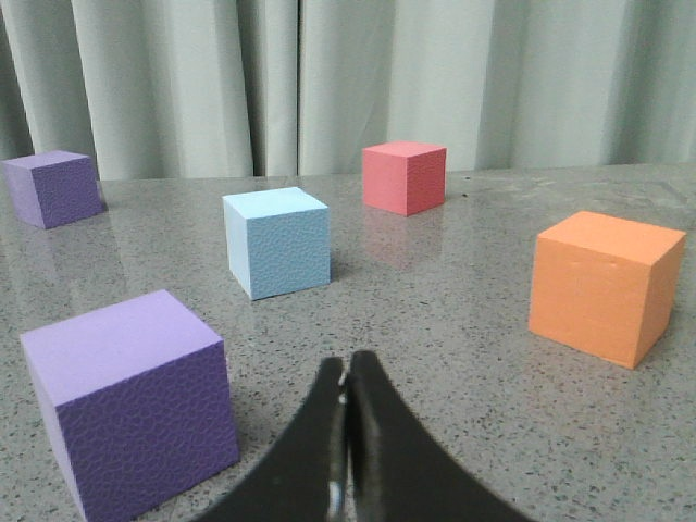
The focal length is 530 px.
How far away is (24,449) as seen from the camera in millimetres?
243

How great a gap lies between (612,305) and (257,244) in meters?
0.216

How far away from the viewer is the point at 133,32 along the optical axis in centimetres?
65.3

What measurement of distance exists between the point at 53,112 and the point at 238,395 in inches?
22.49

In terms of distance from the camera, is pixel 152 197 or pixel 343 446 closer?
pixel 343 446

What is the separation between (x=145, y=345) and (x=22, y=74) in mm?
601

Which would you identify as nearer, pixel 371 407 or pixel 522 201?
pixel 371 407

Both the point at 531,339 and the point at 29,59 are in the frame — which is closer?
the point at 531,339

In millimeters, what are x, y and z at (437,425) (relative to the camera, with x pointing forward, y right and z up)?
(250, 43, -82)

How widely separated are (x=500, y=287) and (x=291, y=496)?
0.336 meters

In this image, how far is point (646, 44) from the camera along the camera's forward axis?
672 mm

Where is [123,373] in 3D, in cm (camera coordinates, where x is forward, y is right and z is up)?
(19.1, -7.9, -4.4)

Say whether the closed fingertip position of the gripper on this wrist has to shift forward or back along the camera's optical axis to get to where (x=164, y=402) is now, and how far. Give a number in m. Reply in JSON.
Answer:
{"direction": "forward", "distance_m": 0.083}

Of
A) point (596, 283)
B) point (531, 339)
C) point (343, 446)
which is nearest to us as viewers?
point (343, 446)

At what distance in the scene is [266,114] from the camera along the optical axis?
2.208 feet

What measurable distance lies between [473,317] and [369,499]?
0.932ft

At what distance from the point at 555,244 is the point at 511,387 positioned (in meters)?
0.082

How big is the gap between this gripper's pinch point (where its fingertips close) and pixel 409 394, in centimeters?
16.3

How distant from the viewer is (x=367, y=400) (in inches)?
3.57

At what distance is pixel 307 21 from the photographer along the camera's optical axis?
2.064 feet

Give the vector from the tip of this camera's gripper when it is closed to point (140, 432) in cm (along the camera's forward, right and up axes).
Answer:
(8.0, -7.7, -3.5)

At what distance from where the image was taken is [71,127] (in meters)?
0.702

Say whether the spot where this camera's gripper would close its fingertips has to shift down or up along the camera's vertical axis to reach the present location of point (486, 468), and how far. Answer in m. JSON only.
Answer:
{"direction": "down", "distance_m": 0.060}

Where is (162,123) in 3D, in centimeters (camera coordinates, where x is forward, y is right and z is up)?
(69.8, -23.6, 16.2)

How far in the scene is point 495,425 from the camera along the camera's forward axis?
9.82 inches

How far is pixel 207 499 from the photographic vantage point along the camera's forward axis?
0.699ft

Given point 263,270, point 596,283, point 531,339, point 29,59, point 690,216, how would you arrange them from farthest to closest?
point 29,59, point 690,216, point 263,270, point 531,339, point 596,283
